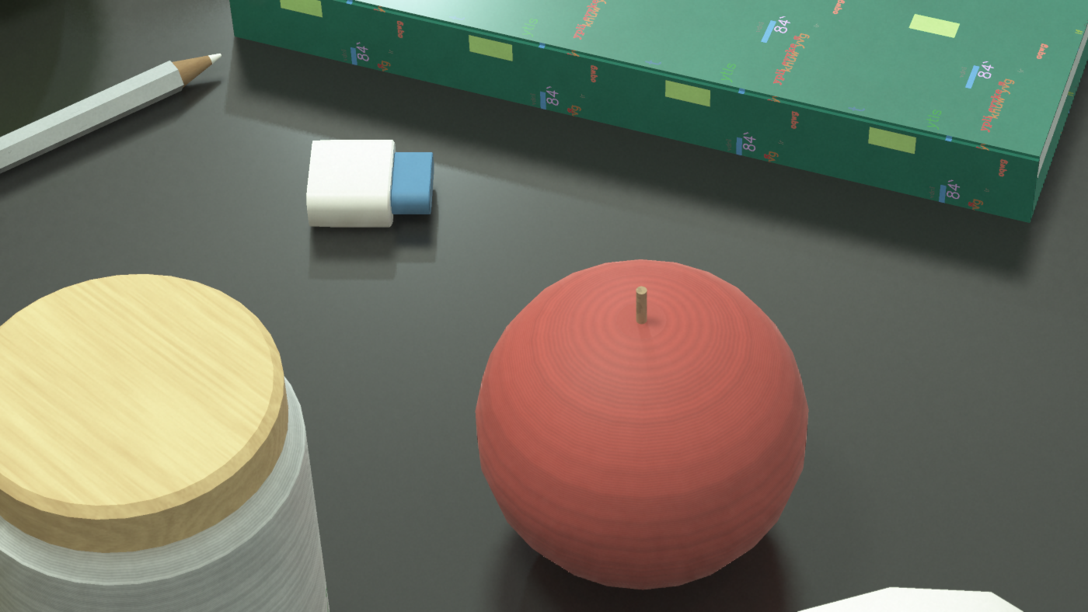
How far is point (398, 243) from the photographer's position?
2.599 ft

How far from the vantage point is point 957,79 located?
2.609 ft

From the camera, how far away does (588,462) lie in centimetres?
66.1

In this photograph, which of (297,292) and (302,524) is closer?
(302,524)

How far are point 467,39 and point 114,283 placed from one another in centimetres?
21.6

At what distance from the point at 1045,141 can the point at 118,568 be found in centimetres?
32.0

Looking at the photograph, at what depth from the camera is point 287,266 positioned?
787 millimetres

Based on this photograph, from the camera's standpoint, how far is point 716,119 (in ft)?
2.642

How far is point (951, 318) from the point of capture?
768 mm

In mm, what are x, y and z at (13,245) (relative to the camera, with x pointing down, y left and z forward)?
(-17, 146, 796)

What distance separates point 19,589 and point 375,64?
270 millimetres

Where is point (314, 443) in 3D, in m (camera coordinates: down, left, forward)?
(0.035, 0.059, 0.745)

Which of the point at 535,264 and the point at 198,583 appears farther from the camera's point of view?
the point at 535,264

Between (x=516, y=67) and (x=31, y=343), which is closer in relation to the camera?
(x=31, y=343)

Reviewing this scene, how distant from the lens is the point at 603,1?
2.693 ft

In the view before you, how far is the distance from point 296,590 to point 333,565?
85mm

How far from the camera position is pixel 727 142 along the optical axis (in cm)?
81.0
